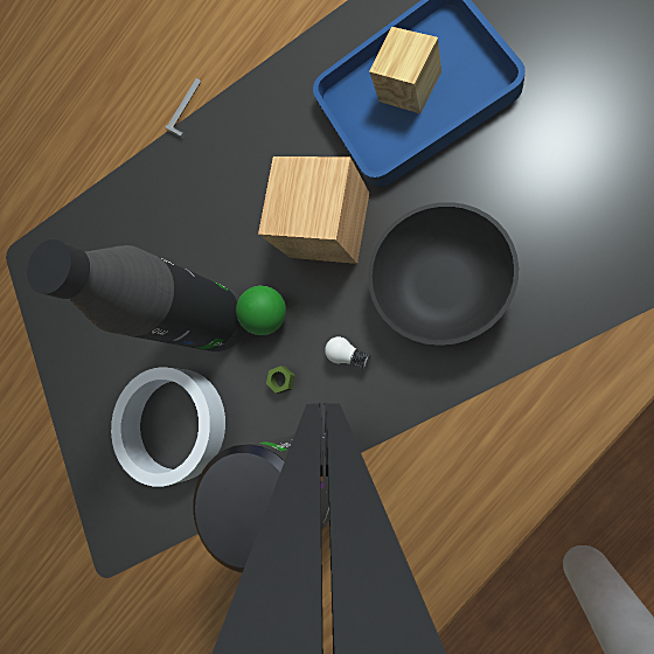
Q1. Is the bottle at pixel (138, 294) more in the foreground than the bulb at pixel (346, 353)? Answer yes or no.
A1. Yes

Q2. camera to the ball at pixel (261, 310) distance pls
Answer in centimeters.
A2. It's about 35.6 cm away.

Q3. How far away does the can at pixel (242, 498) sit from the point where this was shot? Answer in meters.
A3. Roughly 0.248 m.

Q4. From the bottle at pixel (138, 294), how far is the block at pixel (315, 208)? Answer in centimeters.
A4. That's roughly 13.3 cm.

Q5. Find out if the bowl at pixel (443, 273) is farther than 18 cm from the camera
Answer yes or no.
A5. Yes

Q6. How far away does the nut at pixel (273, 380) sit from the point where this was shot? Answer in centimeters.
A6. The nut at pixel (273, 380) sits about 38.0 cm away.

